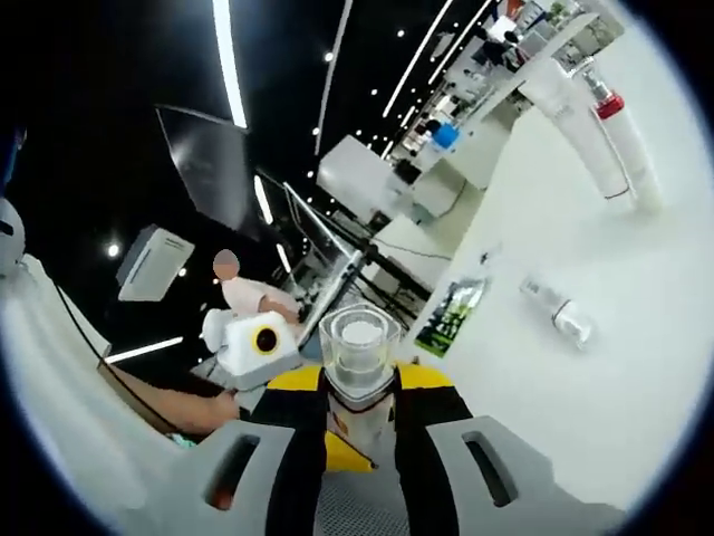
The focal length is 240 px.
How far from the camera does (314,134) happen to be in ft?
12.428

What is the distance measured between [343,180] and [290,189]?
167.69 inches

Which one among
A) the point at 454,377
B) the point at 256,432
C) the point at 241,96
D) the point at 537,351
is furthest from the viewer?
the point at 241,96

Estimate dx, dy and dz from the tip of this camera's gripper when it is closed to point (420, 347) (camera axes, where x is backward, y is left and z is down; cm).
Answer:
(-26.8, -9.8, 9.8)

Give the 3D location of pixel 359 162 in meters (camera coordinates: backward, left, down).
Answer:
(-4.548, -0.016, -2.055)

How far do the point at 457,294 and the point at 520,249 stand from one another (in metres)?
0.143

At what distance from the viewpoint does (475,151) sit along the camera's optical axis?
232.2cm

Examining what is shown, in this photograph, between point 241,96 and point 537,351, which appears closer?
point 537,351

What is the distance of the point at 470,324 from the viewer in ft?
1.043

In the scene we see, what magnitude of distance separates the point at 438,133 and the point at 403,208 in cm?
190.1

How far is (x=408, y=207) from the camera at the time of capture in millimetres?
4372

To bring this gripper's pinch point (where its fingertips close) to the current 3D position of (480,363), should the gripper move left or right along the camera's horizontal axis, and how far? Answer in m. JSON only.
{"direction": "right", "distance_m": 0.138}

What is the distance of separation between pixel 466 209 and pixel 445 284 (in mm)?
2902

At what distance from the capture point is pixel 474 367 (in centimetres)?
24.7

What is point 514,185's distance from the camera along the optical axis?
45.8cm

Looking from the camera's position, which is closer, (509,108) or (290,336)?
(290,336)

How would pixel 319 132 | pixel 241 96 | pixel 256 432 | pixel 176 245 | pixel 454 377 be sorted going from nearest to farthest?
pixel 256 432 → pixel 454 377 → pixel 241 96 → pixel 176 245 → pixel 319 132

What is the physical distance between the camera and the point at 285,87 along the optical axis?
92.14 inches

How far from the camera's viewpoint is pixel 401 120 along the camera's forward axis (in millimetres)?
4966

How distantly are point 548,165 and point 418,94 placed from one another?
5.921 metres

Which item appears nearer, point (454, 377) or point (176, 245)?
point (454, 377)

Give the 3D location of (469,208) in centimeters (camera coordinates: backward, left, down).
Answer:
(-289.5, -148.9, -73.6)

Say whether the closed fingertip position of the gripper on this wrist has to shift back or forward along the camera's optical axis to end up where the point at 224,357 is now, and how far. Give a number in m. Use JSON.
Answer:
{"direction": "forward", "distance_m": 0.048}

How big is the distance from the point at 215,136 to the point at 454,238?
106.60 inches

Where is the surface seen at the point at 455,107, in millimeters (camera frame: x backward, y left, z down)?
(-4327, -2267, -3633)

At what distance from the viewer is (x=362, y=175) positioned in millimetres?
4500

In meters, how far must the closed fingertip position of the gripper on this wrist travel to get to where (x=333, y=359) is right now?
0.042
